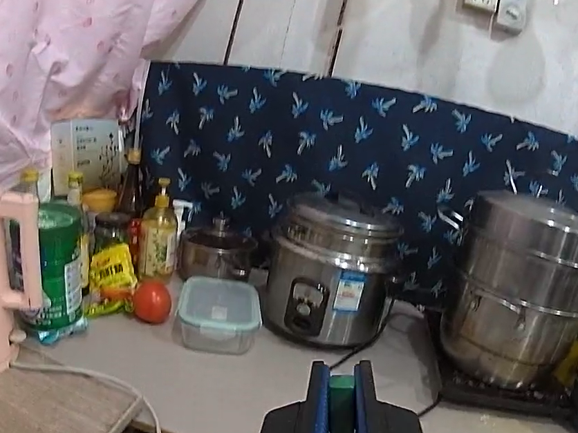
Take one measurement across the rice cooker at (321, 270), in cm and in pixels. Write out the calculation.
True size ≈ 23.3 cm
Edges: (270, 261), (391, 284)
Size in pixels = √((391 − 270)² + (284 − 261)²) = 123 px
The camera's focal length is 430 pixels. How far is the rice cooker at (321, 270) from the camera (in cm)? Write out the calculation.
Distance from the camera = focal length × true size ÷ size in pixels = 430 × 23.3 ÷ 123 = 81.5 cm
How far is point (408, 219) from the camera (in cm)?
101.0
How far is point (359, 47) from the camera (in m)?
1.002
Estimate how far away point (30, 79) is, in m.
0.584
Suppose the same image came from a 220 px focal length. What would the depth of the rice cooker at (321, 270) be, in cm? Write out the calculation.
Distance from the camera = focal length × true size ÷ size in pixels = 220 × 23.3 ÷ 123 = 41.7 cm
